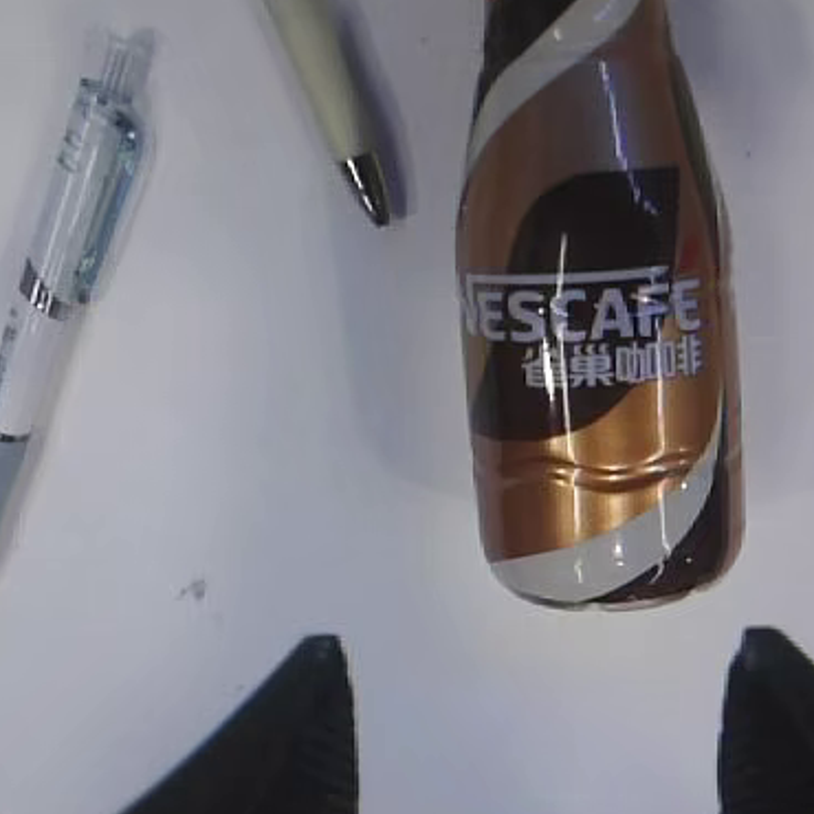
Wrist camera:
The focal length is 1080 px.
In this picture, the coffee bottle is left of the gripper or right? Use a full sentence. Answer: To reach the coffee bottle, the hand has to go right.
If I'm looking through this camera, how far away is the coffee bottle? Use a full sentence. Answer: Along the camera's viewing axis, the coffee bottle is 0.200 meters out.
